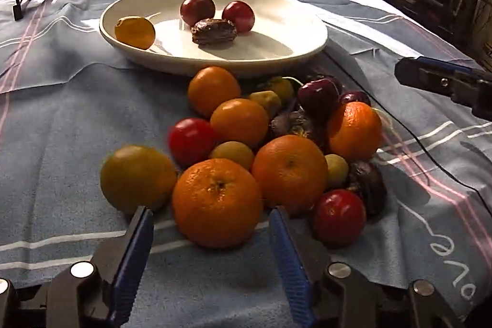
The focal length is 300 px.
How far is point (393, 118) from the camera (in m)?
0.24
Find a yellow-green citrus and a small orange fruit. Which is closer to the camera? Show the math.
Yellow-green citrus: at (138, 179), depth ≈ 14.4 cm
Small orange fruit: at (135, 31), depth ≈ 26.4 cm
Compare the depths: 14.4 < 26.4
Closer to the camera: yellow-green citrus
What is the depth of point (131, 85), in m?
0.24
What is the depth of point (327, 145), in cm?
18.6
